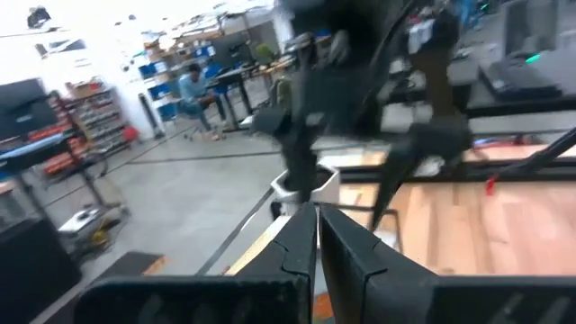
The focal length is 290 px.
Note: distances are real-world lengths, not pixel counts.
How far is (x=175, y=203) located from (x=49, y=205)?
70.36 inches

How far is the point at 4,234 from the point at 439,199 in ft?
8.756

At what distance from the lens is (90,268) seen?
2412mm

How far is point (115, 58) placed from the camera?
5294 mm

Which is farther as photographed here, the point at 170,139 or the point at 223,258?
the point at 170,139

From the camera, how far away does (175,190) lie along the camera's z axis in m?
3.475

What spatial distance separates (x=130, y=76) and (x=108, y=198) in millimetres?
3098

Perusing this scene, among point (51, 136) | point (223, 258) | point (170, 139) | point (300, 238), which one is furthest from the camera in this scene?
point (170, 139)

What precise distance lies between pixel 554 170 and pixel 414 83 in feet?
1.825

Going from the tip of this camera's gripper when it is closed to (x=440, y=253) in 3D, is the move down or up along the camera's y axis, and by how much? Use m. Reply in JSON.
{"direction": "down", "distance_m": 0.138}

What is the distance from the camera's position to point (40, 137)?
2.720 meters

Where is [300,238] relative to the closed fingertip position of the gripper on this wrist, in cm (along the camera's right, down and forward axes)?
(-0.8, 0.0, -3.4)

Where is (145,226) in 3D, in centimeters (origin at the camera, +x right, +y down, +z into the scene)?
(-142.2, 60.2, 283.9)

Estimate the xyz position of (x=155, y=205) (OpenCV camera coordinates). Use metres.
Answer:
(-1.500, 0.452, 3.218)

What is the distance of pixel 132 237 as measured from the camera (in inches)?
106.93

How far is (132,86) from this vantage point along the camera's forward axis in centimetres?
555.5

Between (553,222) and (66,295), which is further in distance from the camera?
(66,295)

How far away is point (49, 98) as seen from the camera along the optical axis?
2.796 metres

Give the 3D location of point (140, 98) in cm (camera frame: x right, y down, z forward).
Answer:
(-290.4, -128.6, 562.0)

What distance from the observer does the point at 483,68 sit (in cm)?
113.8

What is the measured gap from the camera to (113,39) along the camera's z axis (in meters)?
5.180

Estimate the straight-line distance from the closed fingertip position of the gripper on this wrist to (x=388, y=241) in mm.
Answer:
296

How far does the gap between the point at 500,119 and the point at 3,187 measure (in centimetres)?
313.1

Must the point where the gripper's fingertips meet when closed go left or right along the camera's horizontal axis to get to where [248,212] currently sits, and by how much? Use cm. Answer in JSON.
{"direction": "left", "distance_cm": 37.8}

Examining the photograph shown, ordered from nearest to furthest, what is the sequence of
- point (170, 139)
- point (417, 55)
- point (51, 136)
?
1. point (417, 55)
2. point (51, 136)
3. point (170, 139)

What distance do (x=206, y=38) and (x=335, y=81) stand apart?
18.967ft

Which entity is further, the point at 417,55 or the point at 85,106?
the point at 85,106
